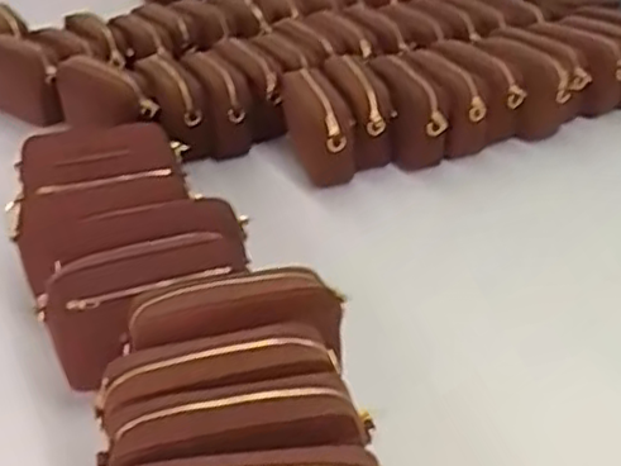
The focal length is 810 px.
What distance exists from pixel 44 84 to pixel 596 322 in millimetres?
943

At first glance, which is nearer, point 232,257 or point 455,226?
point 232,257

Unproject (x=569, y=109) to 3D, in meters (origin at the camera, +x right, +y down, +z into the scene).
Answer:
(0.404, -0.192, 1.254)

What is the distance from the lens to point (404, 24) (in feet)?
4.380

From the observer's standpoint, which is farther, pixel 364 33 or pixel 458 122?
pixel 364 33

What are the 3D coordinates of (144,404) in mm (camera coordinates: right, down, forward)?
(-126, 130, 613)

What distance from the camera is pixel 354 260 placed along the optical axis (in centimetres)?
99.9

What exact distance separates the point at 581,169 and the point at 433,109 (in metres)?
0.215

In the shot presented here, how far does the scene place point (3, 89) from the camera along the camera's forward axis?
4.500ft

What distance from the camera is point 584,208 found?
0.960m

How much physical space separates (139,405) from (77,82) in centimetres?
75.7

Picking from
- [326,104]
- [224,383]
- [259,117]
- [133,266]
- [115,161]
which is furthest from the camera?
[259,117]

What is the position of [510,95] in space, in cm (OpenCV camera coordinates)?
(28.9, -19.8, 116.3)

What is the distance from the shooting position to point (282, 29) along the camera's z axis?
4.273 feet

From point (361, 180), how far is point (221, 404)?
57.1cm

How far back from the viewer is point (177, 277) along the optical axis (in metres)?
0.770

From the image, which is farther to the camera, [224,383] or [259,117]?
[259,117]

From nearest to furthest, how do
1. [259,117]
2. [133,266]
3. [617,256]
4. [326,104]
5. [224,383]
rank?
[224,383], [133,266], [617,256], [326,104], [259,117]

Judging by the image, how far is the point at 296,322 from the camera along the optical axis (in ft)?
2.287

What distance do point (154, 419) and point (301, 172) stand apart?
629 mm

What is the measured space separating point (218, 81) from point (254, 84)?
59mm

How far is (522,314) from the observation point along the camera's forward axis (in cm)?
81.4

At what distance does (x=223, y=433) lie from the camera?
582 millimetres
